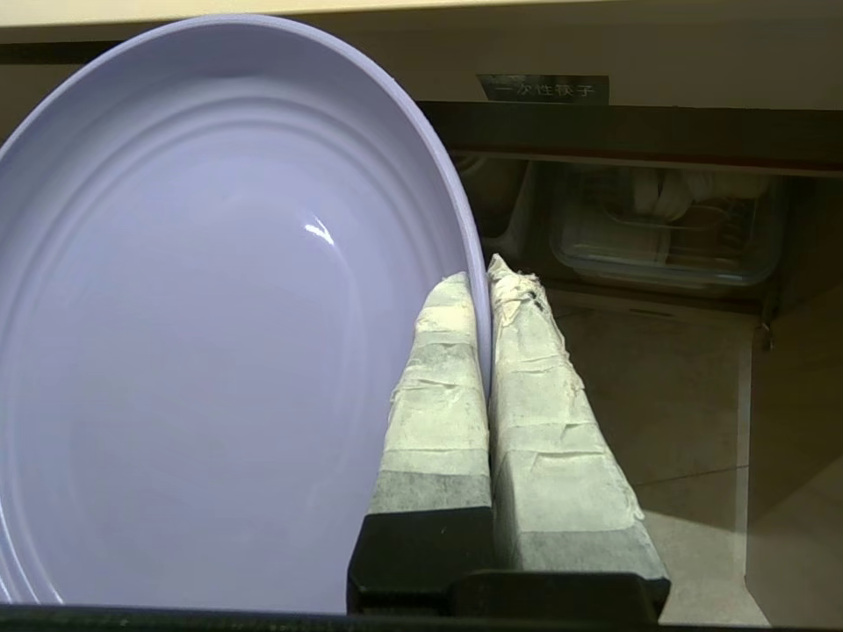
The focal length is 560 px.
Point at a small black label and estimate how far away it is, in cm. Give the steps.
Pixel: (542, 89)
Edges: (482, 88), (608, 90)
Size in pixels = √((608 - 482)² + (90 - 88)²) = 126 px
Actual size ≈ 6.3 cm
Depth = focal length × actual size / size in pixels = 560 × 6.3 / 126 = 28.0 cm
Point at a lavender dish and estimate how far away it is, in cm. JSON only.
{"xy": [170, 351], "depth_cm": 17.9}
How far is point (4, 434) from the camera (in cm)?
18.2
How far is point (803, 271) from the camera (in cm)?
68.7
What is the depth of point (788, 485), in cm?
70.1
